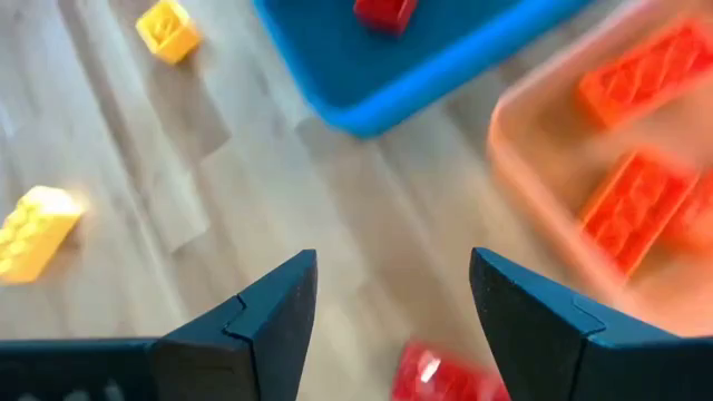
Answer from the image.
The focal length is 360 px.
(1) If someone pokes the right side of the small yellow-orange block seen at (40,222) from the camera's perspective, does it slide farther or closer with respect to the small red block seen at (635,204)?
Solution: Farther
(2) Counting sideways only, which of the small red block seen at (635,204) or the small yellow-orange block seen at (40,222) sits farther from the right side of the frame?
Solution: The small yellow-orange block
(3) Taking min over x of the image's centre point and the orange bin seen at (575,140), which would be picked, the centre or the object?
Solution: The centre
